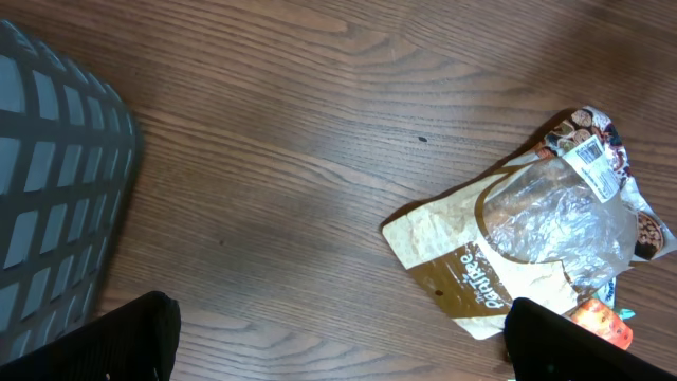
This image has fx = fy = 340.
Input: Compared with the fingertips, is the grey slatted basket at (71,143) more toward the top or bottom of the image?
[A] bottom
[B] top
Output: [B]
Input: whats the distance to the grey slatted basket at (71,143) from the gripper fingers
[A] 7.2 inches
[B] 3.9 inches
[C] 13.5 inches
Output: [A]
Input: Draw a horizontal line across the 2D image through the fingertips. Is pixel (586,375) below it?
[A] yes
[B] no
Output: [A]
